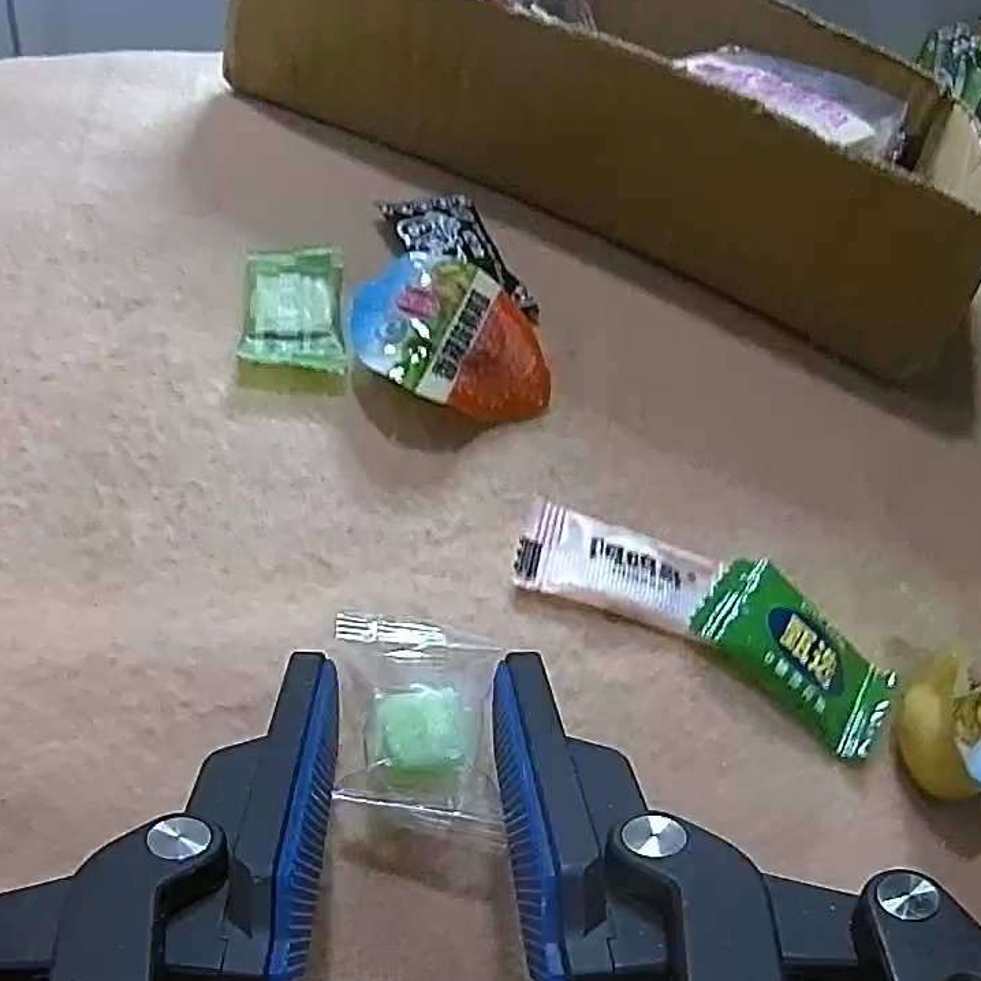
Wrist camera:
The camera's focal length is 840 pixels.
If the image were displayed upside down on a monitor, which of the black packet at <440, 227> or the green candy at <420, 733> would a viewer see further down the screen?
The black packet.
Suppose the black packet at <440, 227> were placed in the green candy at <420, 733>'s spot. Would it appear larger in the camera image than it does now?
Yes.
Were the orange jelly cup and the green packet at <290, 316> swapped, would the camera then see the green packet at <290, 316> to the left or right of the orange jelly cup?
Right.
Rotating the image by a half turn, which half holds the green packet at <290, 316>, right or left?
Right.
